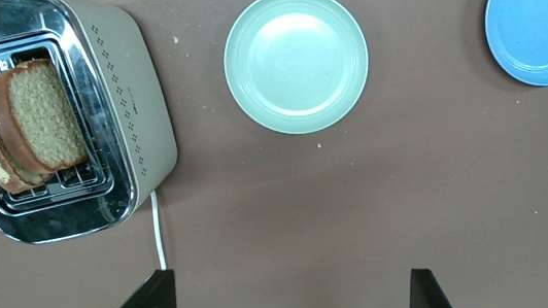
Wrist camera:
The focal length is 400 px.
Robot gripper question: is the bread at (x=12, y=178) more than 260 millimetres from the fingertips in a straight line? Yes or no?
Yes.
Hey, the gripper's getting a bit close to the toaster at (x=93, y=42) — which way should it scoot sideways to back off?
right
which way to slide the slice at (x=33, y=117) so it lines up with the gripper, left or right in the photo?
right
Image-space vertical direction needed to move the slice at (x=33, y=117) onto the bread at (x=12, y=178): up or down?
down
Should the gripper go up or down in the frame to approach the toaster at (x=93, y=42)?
up
